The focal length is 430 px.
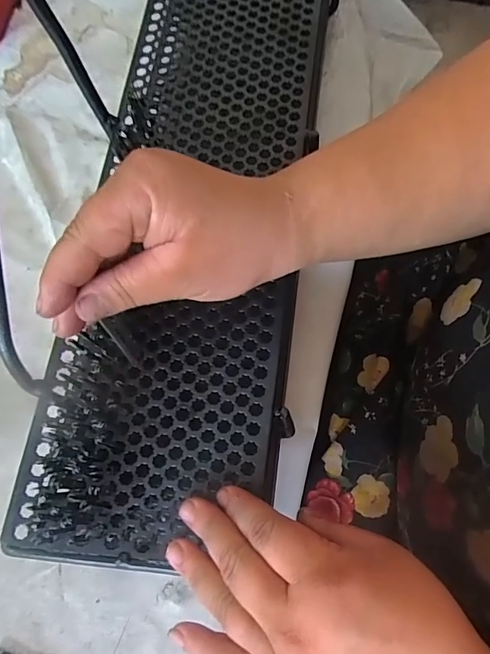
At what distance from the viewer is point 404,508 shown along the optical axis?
0.278 metres

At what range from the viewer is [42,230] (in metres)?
0.427

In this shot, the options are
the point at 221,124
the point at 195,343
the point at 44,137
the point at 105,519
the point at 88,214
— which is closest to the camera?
the point at 88,214

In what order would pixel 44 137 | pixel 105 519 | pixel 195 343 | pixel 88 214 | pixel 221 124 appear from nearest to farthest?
pixel 88 214, pixel 105 519, pixel 195 343, pixel 221 124, pixel 44 137

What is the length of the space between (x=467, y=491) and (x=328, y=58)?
43.0 centimetres

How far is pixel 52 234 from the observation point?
422 millimetres

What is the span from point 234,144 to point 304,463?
0.799ft

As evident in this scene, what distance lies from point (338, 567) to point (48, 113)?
0.487 m

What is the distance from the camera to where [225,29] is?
1.300 ft

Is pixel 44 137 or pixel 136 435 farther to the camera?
pixel 44 137

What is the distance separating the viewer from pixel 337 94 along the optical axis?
17.84 inches

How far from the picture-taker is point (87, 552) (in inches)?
9.47

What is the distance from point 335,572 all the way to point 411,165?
0.228 m

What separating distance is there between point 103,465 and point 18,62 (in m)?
0.436

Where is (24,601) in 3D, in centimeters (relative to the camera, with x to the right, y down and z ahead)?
(-15.0, 19.5, 30.0)

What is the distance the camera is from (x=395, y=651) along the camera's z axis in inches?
5.96

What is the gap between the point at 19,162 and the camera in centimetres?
46.1

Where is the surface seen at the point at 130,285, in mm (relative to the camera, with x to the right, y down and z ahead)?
(-53, -16, 233)

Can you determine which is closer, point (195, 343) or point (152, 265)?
point (152, 265)

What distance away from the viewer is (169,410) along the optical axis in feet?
0.889

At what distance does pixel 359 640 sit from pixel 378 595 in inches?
0.75

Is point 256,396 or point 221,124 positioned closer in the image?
point 256,396

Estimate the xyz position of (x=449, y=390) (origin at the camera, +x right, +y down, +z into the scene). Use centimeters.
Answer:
(13.8, 4.4, 26.7)
